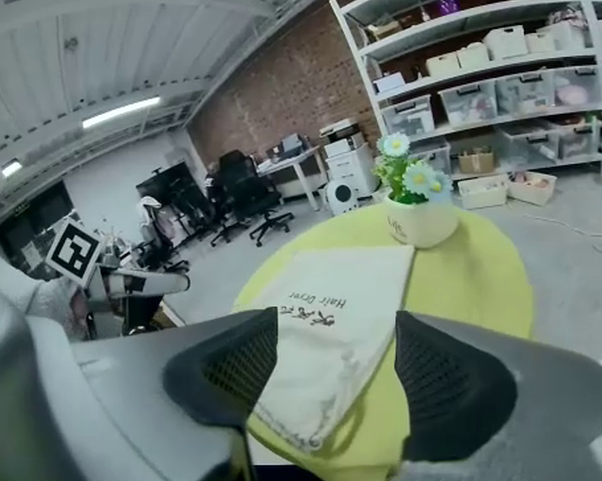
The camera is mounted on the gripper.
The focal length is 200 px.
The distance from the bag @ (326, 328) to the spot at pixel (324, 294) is 0.062 m.
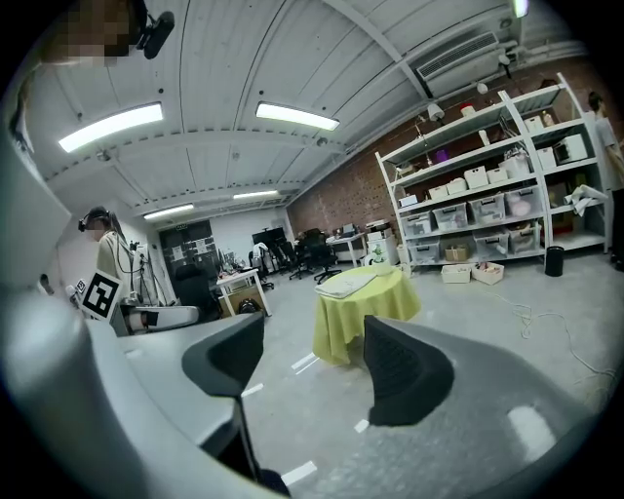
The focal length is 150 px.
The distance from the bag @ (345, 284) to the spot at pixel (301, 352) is 0.880 m.
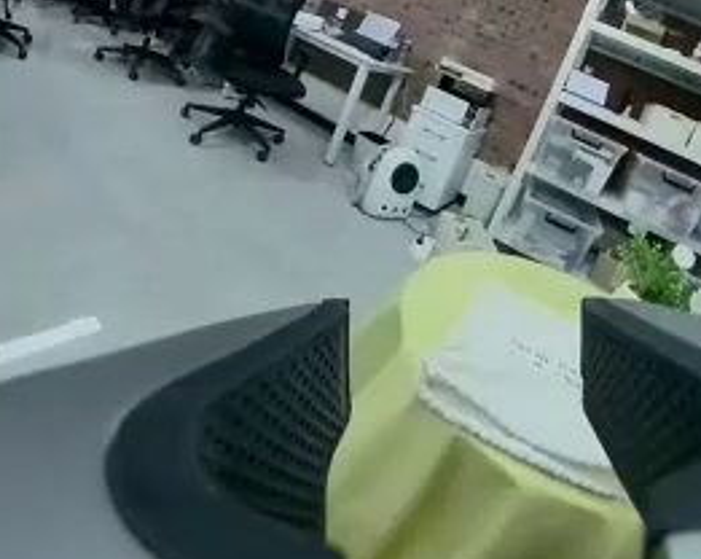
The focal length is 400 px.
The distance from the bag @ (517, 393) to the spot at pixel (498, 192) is 2.019 m.
